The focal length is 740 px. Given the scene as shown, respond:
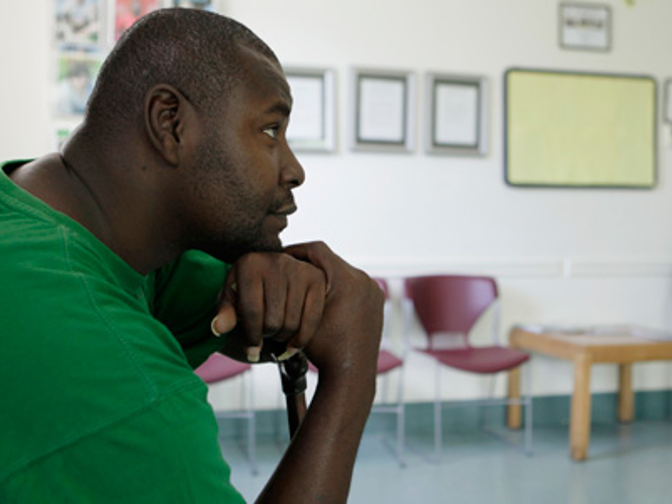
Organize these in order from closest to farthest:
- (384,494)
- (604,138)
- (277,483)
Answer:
(277,483), (384,494), (604,138)

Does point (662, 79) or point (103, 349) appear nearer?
point (103, 349)

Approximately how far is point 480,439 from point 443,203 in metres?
1.34

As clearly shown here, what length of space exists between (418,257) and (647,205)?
5.11 ft

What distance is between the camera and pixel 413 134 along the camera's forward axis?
418 cm

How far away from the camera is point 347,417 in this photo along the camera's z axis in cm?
79

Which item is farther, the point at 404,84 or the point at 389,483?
the point at 404,84

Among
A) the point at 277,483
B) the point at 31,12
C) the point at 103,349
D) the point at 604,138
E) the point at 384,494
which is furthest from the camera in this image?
the point at 604,138

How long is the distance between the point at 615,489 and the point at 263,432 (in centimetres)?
180

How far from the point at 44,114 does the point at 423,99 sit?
2042mm

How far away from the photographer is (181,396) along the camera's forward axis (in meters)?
0.59

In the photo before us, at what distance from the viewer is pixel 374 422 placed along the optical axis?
4.07 m

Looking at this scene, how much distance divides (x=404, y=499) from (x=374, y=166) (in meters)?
1.85

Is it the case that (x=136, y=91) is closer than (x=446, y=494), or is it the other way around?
(x=136, y=91)

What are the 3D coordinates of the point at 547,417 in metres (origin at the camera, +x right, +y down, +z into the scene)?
(1.27, 1.00, 4.43)

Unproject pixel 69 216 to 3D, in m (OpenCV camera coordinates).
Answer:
(-0.26, -0.03, 0.73)

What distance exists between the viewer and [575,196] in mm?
4455

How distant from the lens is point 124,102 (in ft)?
2.55

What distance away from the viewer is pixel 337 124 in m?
4.09

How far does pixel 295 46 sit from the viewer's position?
4.04m

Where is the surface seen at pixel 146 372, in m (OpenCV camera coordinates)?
(-0.15, 0.09, 0.57)

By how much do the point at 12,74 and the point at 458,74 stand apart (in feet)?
7.87

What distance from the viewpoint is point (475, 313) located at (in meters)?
4.11
